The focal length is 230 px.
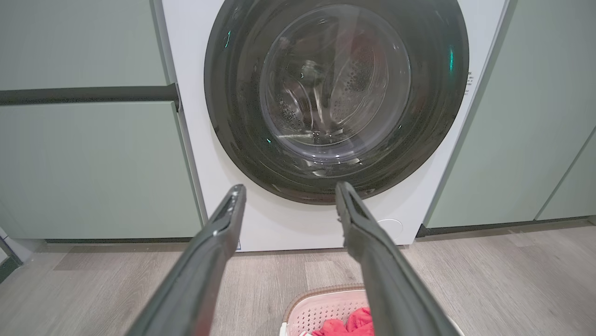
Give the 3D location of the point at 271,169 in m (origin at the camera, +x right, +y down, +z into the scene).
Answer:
(-0.057, 0.018, 0.507)

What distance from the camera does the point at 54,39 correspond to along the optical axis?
37.2 cm

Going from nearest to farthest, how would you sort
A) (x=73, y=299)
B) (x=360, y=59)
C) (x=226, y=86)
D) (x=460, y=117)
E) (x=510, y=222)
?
1. (x=226, y=86)
2. (x=360, y=59)
3. (x=460, y=117)
4. (x=73, y=299)
5. (x=510, y=222)

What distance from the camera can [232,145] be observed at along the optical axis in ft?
1.534

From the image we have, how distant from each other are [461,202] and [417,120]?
362 mm

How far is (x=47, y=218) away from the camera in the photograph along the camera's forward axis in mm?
574

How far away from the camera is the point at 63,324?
20.10 inches

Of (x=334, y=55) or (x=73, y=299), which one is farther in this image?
(x=73, y=299)

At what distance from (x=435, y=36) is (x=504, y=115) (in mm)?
307

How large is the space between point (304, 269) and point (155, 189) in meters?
0.457

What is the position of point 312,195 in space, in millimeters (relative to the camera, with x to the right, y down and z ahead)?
(36, 79, 540)

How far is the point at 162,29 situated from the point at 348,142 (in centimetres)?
42.2

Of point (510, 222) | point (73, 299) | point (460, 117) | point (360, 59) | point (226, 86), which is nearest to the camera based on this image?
point (226, 86)

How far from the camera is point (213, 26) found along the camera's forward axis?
0.357 meters

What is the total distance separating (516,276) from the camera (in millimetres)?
653

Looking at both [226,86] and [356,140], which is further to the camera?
[356,140]

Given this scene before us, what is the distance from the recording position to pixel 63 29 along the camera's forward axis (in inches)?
14.42

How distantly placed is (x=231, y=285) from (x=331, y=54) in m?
0.624

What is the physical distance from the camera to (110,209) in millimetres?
575

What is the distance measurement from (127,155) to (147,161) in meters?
0.043

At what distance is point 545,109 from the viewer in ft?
1.760

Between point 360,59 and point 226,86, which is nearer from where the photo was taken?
point 226,86

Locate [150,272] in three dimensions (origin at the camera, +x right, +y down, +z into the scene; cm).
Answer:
(-42.6, 32.2, 64.6)
